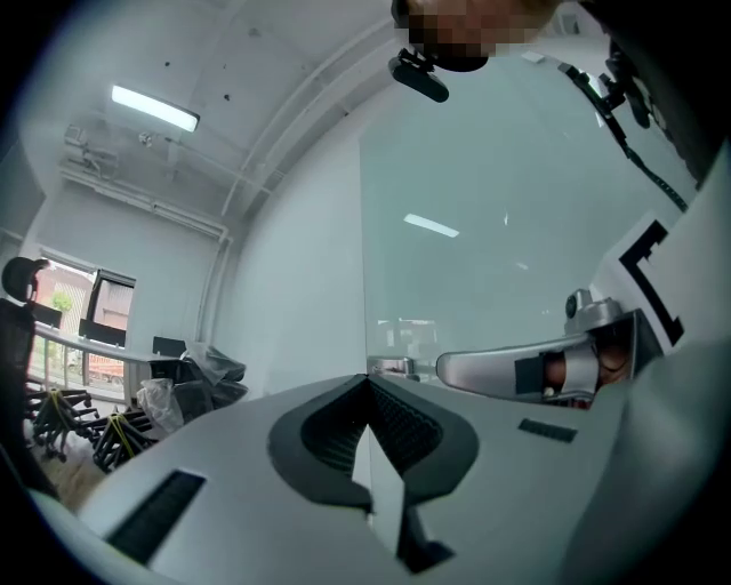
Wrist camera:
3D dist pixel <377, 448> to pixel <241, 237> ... 3.9 meters
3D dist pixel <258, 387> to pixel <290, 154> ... 3.0 meters
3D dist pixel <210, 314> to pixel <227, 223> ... 1.8 meters
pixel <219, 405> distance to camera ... 0.9 meters
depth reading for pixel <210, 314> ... 2.3 meters
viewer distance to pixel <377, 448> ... 0.5 meters
